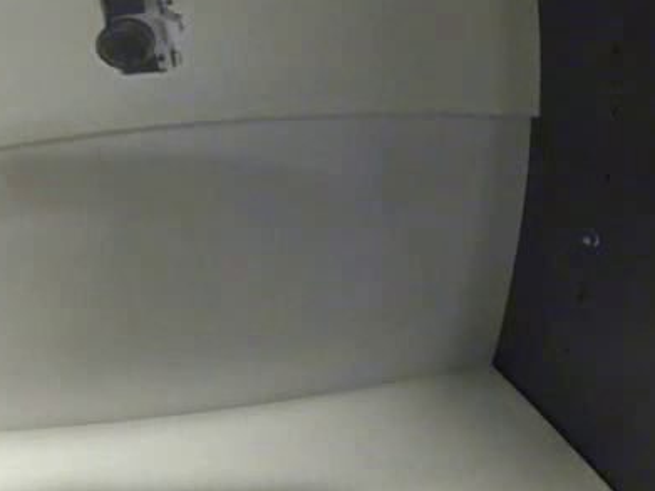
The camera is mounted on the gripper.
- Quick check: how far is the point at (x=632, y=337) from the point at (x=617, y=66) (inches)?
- 5.2 inches.
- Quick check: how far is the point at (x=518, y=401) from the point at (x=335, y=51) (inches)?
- 9.3 inches.
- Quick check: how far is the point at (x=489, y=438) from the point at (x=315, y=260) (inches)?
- 5.7 inches.
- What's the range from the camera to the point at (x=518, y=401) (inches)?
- 11.5 inches.
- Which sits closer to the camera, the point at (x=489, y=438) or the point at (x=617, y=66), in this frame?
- The point at (x=617, y=66).
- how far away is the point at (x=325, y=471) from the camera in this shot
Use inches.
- 9.4 inches.
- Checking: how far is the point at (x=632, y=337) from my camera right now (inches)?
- 8.3 inches.
